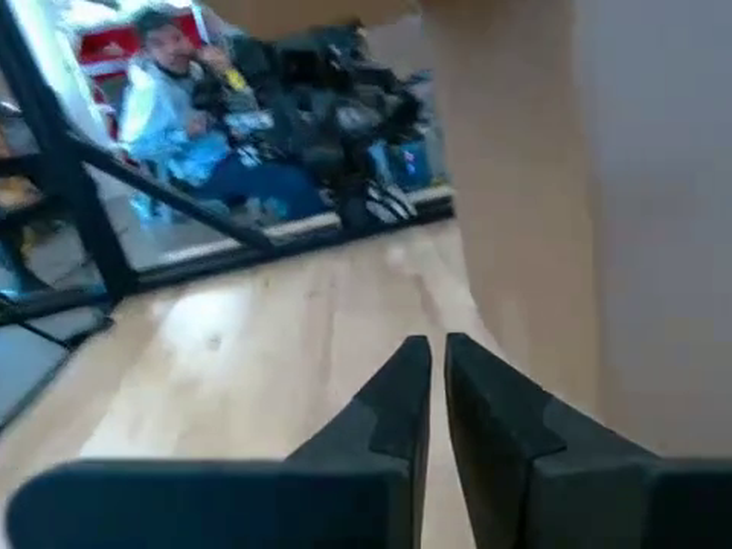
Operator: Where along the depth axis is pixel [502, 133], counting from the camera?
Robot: That's 24.5 cm.
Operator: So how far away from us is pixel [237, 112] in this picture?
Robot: Roughly 56.6 cm.
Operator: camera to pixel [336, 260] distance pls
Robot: I'd say 70.3 cm.
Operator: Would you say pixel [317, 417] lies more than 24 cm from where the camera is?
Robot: Yes.
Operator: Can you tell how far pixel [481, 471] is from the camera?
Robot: It's about 7.7 cm away.
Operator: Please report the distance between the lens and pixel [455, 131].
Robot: 33.3 cm or so.
